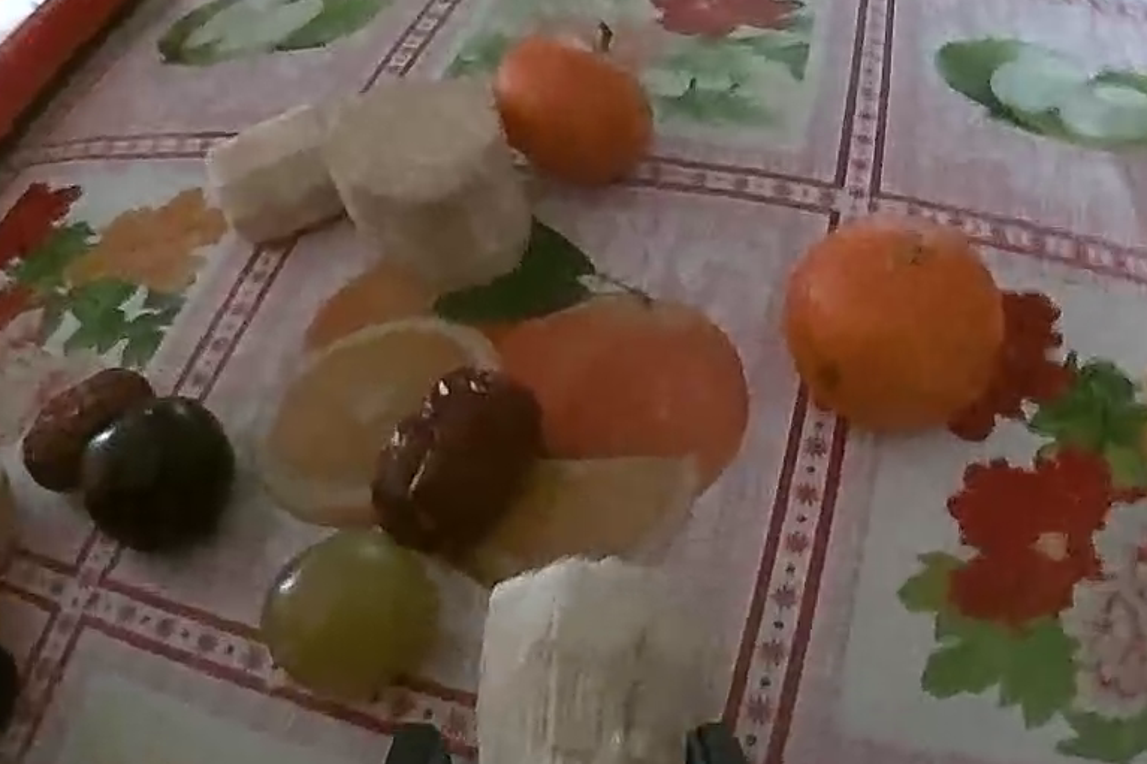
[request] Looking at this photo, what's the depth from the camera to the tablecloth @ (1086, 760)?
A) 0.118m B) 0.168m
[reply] A) 0.118m
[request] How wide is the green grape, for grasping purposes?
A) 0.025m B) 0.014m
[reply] A) 0.025m
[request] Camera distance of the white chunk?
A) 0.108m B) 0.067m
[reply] A) 0.108m
